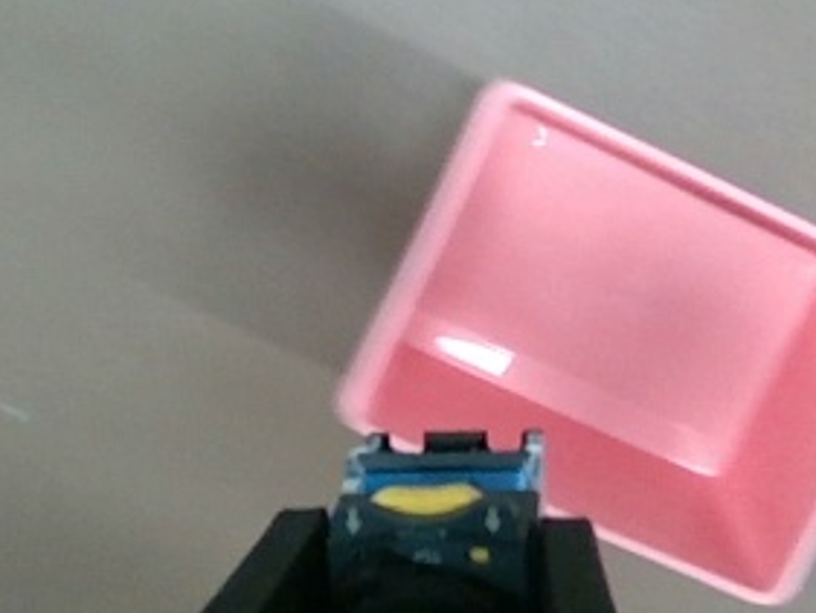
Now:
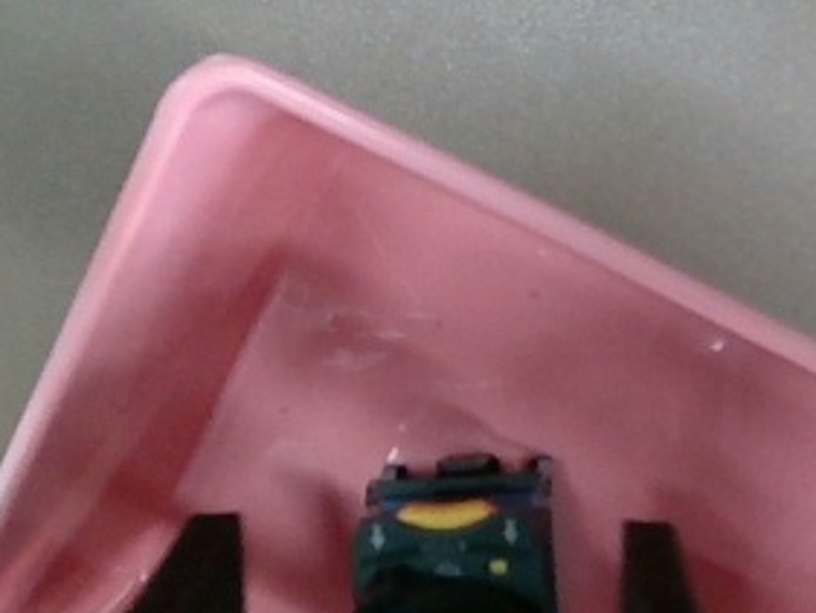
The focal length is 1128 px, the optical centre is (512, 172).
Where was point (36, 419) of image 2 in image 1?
[438, 216]
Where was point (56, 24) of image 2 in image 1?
[349, 40]
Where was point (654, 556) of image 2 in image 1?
on the gripper
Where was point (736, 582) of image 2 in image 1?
[697, 316]
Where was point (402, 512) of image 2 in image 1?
moved
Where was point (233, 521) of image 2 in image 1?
on the gripper
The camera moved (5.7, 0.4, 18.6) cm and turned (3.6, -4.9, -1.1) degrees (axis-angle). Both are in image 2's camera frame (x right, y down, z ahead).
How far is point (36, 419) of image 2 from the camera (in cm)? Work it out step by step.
Same point in image 1: (438, 216)
Lens distortion: small
Without the rotation = (438, 216) rotated by (-3.6, 4.9, 1.1) degrees = (533, 287)
Parallax in x = 533 - 36 = 497 px
Pixels from centre = 533 - 512 = 21 px
Depth = (focal length * move right - pixels from centre * move ahead) / parallax = (1128 * 5.7 - 21 * 18.6) / 497 = (6429.6 - 390.6) / 497 = 6039 / 497 = 12.2 cm
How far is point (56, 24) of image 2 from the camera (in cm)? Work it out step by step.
Same point in image 1: (349, 40)
Lens distortion: small
Without the rotation = (349, 40) rotated by (-3.6, 4.9, 1.1) degrees = (449, 110)
Parallax in x = 449 - 56 = 393 px
Pixels from centre = 449 - 512 = -63 px
Depth = (focal length * move right - pixels from centre * move ahead) / parallax = (1128 * 5.7 - (-63) * 18.6) / 393 = (6429.6 - (-1171.8)) / 393 = 7601.4 / 393 = 19.3 cm
